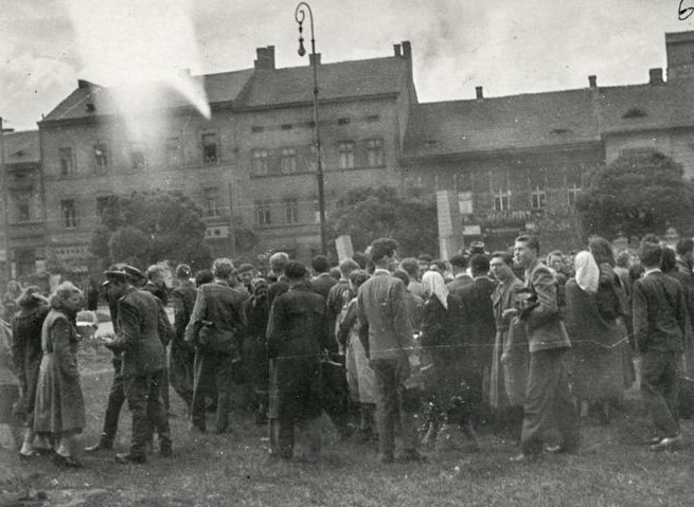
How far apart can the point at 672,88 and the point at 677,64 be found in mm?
4137

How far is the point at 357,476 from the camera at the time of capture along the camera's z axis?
26.3 ft

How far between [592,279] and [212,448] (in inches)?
173

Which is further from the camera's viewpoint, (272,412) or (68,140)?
(68,140)

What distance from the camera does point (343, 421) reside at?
399 inches

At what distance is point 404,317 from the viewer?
853 centimetres

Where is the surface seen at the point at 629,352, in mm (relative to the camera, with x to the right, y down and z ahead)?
(3342, 1177, 10765)

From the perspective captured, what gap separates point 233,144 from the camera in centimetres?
5870

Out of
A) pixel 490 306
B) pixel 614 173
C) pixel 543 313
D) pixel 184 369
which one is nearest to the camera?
pixel 543 313

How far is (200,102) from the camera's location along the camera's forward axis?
59.3m

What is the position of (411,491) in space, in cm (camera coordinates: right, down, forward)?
(52, 191, 731)

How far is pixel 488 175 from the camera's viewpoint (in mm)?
56563

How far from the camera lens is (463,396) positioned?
9280mm

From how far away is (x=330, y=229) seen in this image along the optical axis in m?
45.9

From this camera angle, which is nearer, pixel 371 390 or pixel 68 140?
pixel 371 390

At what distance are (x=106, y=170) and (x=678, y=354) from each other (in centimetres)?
5545

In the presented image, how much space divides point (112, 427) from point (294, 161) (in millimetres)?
48725

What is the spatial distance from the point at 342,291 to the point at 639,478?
13.7 ft

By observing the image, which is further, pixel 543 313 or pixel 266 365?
pixel 266 365

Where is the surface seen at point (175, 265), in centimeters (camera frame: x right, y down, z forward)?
(-855, 58, 4543)

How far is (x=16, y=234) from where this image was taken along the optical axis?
2431 inches

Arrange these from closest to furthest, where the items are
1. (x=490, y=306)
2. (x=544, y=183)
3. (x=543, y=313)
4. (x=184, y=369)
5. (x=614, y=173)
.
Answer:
(x=543, y=313) → (x=490, y=306) → (x=184, y=369) → (x=614, y=173) → (x=544, y=183)

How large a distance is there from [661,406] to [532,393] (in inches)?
49.5
